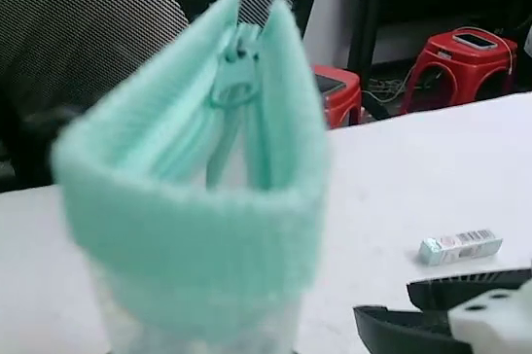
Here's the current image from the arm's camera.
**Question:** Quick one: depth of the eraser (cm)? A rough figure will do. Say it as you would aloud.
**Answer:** Thirty-three centimetres

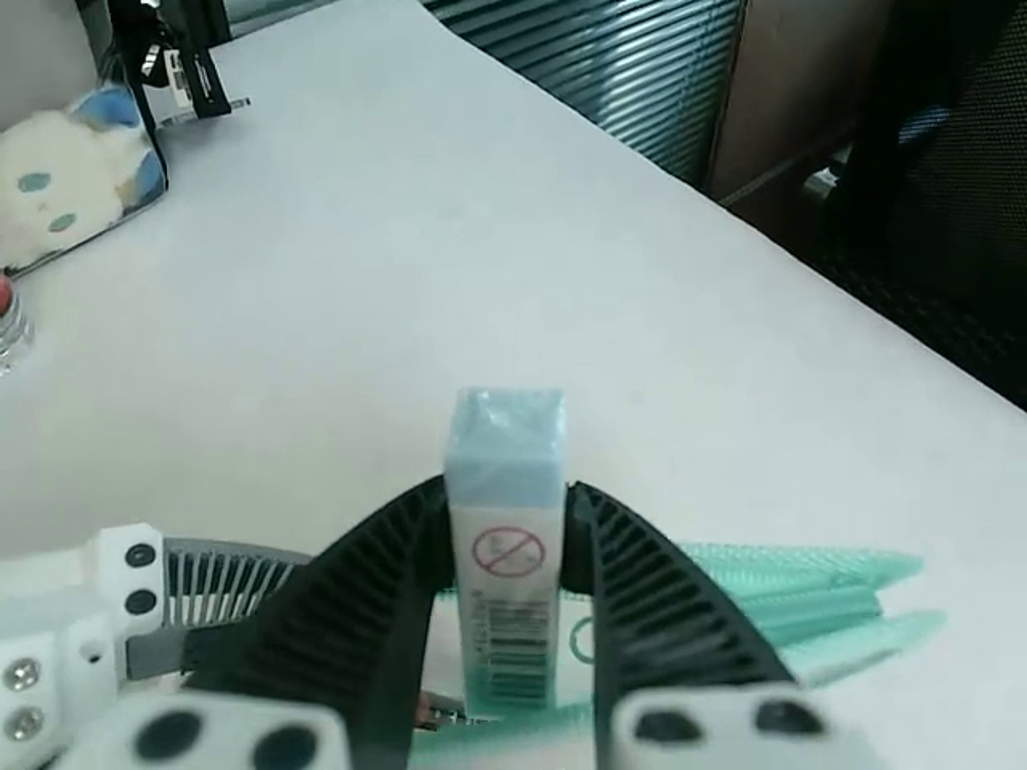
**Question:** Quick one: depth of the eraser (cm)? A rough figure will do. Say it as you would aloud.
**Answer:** Twelve centimetres

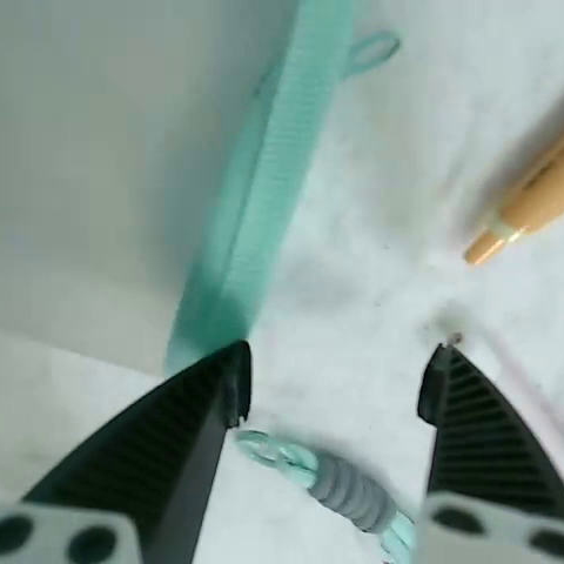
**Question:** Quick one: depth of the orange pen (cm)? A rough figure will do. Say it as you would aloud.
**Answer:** Twelve centimetres

